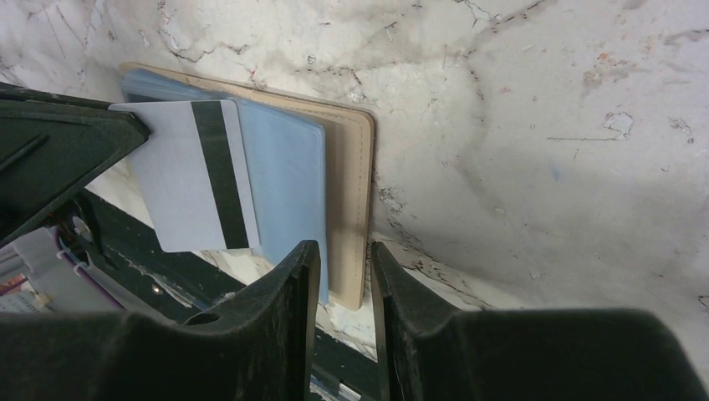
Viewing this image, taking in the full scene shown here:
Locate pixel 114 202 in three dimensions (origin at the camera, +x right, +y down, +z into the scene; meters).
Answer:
(-0.204, 0.000, 0.303)

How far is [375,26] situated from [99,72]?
0.195m

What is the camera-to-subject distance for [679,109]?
0.089 m

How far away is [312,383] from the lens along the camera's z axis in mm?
264

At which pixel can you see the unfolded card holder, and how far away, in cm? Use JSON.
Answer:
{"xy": [349, 185], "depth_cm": 15.3}

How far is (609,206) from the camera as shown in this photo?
10.8 centimetres

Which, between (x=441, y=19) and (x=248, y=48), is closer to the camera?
(x=441, y=19)

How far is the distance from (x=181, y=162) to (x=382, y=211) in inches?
3.86

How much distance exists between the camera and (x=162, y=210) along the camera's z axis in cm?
18.5

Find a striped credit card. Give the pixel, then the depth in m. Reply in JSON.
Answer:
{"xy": [180, 179], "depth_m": 0.175}

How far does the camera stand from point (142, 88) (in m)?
0.176

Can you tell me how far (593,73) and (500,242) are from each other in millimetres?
63

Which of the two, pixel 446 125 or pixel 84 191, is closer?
pixel 446 125

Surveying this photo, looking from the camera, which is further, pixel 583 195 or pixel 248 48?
pixel 248 48

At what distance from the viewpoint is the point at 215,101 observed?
15.7 cm

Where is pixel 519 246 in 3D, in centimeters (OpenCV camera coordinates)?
(5.8, 1.6, 12.9)

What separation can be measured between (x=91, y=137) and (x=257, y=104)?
71mm

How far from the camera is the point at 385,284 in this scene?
3.76 inches

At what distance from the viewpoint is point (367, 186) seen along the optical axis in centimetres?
15.0
